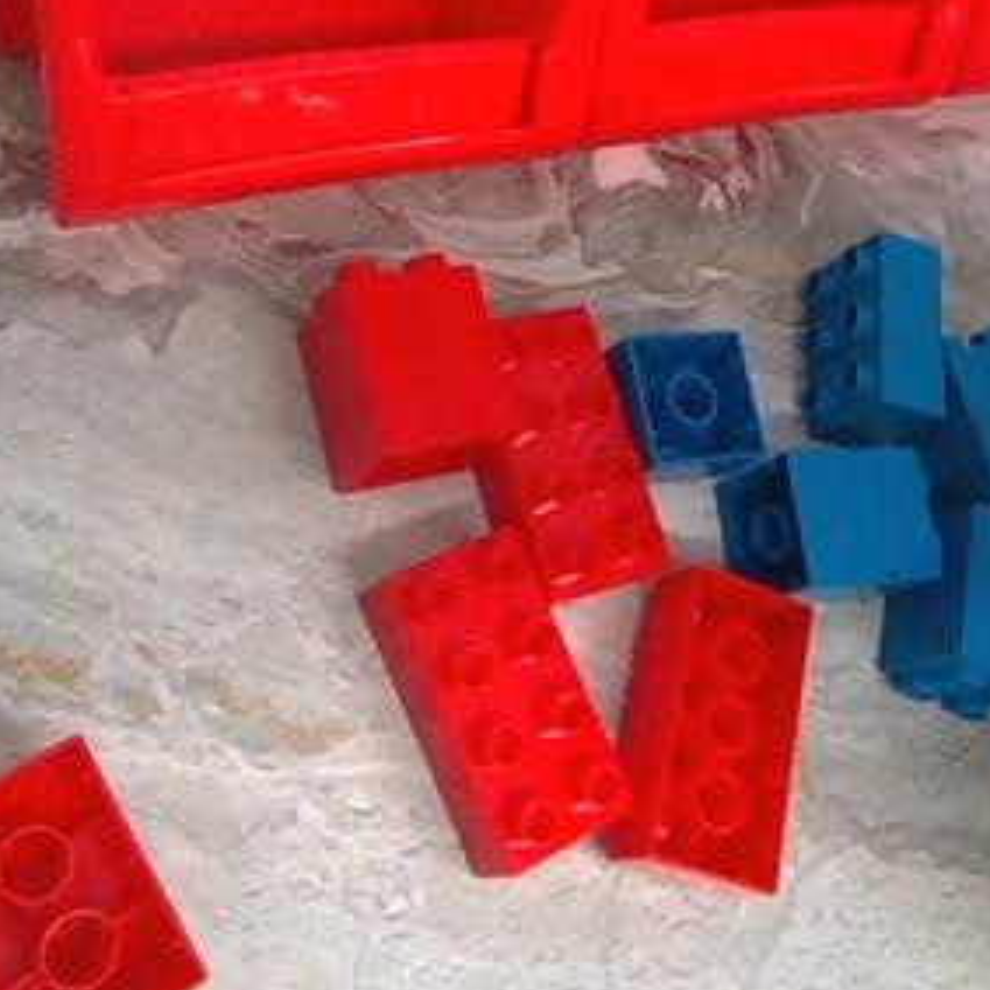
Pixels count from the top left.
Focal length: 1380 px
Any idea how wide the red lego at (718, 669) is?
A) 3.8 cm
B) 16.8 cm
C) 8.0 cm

A

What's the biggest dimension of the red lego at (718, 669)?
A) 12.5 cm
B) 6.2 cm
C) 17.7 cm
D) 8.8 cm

B

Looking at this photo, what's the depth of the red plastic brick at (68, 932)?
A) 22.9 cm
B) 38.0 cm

A

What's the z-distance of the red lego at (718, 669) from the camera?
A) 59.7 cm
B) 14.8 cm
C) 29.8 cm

C

